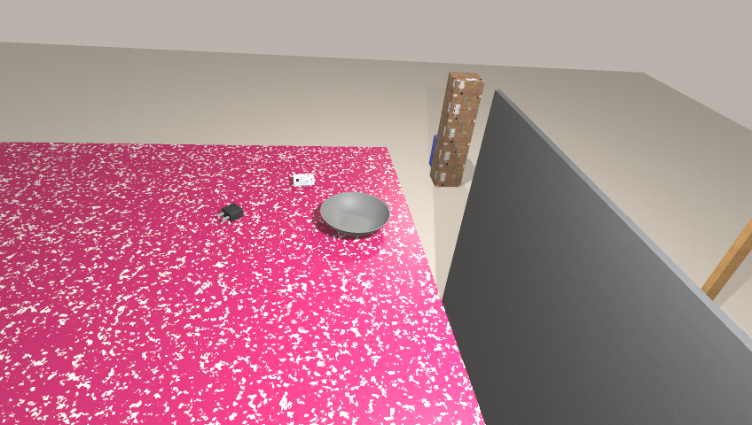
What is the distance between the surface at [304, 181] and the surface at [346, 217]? About 0.20 m.
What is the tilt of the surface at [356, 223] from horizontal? About 0 degrees.
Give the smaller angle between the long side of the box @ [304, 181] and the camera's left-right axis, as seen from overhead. About 15 degrees.
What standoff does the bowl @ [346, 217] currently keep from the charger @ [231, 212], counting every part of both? About 0.20 m.
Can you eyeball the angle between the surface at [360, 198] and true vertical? About 37 degrees.
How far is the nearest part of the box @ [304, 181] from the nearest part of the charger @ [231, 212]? About 0.19 m.
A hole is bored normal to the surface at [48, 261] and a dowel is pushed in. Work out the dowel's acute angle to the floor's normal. About 0 degrees.
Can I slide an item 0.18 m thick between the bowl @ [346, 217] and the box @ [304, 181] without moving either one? Nope.
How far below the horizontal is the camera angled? About 35 degrees.
